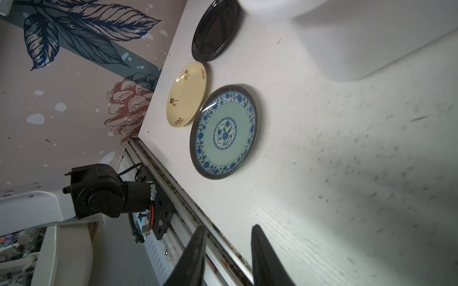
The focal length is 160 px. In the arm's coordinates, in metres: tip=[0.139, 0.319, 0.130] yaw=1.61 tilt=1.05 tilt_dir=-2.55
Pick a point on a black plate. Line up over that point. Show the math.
Black plate: pixel (217, 27)
Where the gripper would land: (299, 219)
Gap right in the image ≈ -0.121 m
Gap up in the image ≈ 0.374 m
Image right, in the arm's axes = (cos(yaw), sin(yaw)) = (cos(1.61), sin(1.61)) = (-0.039, 0.999)
Image up, in the arm's axes = (-sin(yaw), cos(yaw)) = (-0.999, -0.039)
Move = gap right × image right + gap up × image up = -0.121 × (-0.039, 0.999) + 0.374 × (-0.999, -0.039) = (-0.369, -0.135) m
Goal = tip + move = (0.139, 0.319) + (-0.369, -0.135) = (-0.230, 0.184) m
Distance to move = √((-0.369)² + (-0.135)²) = 0.393 m
Lined up already (within 0.02 m)? 0.393 ≥ 0.02, so no
